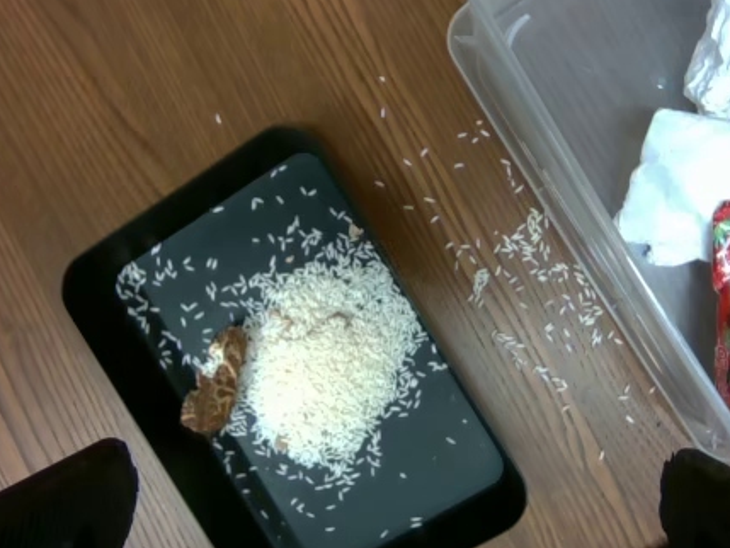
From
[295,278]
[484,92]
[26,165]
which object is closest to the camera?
[484,92]

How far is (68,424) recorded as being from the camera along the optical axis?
1.309 ft

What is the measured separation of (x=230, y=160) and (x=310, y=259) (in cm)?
8.0

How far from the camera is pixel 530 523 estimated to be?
0.351 m

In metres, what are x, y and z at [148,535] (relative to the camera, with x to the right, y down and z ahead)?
(-0.151, 0.183, 0.395)

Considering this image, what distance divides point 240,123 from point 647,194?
253 millimetres

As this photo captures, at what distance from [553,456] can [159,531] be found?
27.6 centimetres

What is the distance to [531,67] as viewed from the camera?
33.0cm

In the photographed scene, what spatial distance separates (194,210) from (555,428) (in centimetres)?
27.2

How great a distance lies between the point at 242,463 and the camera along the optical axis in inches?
14.92

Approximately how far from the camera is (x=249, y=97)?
361 mm

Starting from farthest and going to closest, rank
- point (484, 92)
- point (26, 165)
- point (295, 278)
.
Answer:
point (26, 165) > point (295, 278) > point (484, 92)

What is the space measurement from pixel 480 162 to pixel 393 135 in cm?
5.7

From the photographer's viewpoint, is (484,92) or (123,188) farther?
(123,188)

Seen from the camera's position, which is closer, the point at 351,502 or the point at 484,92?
the point at 484,92

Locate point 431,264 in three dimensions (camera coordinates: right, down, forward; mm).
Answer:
(43, -6, 350)

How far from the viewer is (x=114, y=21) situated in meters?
0.373

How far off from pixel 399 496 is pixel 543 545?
10.0cm

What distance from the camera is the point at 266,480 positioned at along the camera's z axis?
1.237ft

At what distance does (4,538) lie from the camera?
0.068m

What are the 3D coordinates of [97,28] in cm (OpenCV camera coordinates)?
(-17.6, -16.2, 37.5)

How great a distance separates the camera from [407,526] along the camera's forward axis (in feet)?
1.191

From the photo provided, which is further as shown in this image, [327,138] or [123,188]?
[123,188]
